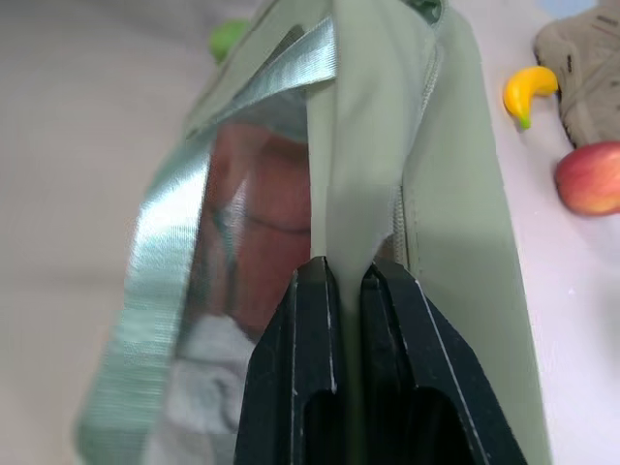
Input: Tell which is farther away: pixel (250, 108) or pixel (466, 361).
Output: Pixel (250, 108).
Input: what is distance of pixel (330, 186) to the camera
Output: 0.094 m.
Input: So how far is pixel (573, 69) from pixel (473, 93)?
Output: 0.499 m.
Input: I'd like the distance from the camera to pixel (424, 201).
Output: 0.113 m.
